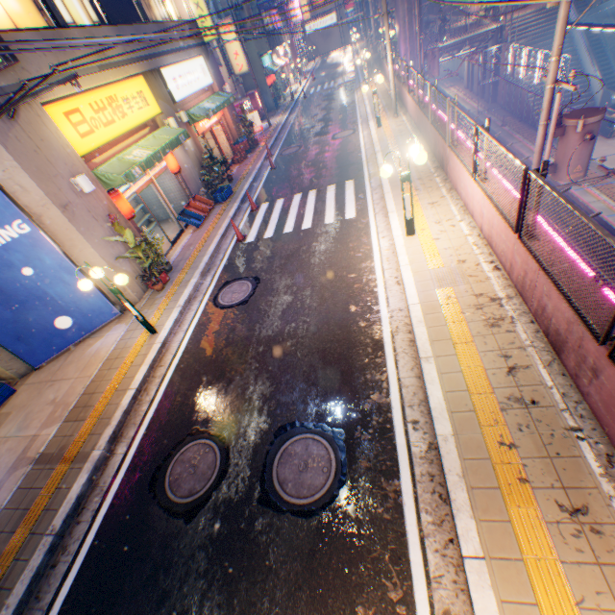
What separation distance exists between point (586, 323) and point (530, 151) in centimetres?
2445

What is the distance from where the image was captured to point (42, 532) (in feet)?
17.0

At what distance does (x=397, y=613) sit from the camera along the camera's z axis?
3439 mm

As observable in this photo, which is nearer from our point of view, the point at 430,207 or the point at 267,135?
the point at 430,207

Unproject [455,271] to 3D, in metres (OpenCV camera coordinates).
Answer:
(3.23, -0.79, 6.73)

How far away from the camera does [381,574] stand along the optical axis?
12.2ft

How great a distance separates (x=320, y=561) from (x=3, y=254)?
947 centimetres

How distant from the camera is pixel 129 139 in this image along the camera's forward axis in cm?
1107

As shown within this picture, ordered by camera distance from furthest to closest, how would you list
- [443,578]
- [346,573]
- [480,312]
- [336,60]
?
1. [336,60]
2. [480,312]
3. [346,573]
4. [443,578]

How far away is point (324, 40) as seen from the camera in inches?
2418

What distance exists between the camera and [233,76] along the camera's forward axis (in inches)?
1001

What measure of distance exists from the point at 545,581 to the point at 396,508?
5.21 feet

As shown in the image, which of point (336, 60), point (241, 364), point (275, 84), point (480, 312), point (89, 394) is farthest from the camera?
point (336, 60)

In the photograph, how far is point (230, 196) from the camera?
48.9ft

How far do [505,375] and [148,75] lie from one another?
1632 centimetres

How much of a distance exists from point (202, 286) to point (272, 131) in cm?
1824

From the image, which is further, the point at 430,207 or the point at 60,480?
the point at 430,207

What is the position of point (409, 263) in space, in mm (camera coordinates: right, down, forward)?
(2453, -1048, 7371)

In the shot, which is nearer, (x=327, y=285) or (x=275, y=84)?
(x=327, y=285)

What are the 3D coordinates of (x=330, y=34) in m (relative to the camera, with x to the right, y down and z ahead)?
(4.45, -53.90, 60.62)

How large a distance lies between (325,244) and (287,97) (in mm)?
31753

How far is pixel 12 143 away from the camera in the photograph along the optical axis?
7.14 metres

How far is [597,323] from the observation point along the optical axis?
388 centimetres
